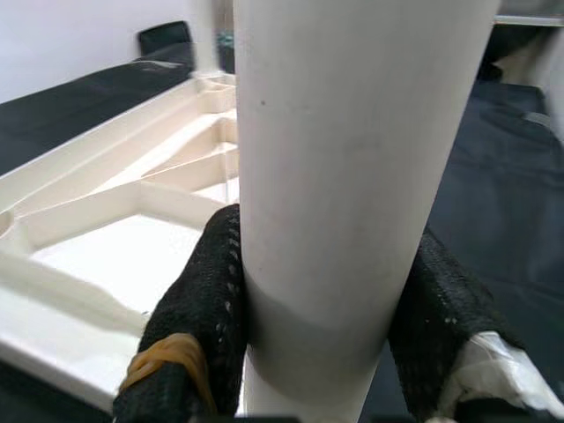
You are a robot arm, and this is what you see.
Compare the depth of the surface at (x=64, y=320) and the surface at (x=368, y=318). Which is farther?
=> surface at (x=64, y=320)
Which is at less depth: the surface at (x=523, y=314) or the surface at (x=538, y=45)?
=> surface at (x=523, y=314)
depth from camera for the surface at (x=549, y=268)
Report lengths in centimetres. Digits only.
=> 31.6
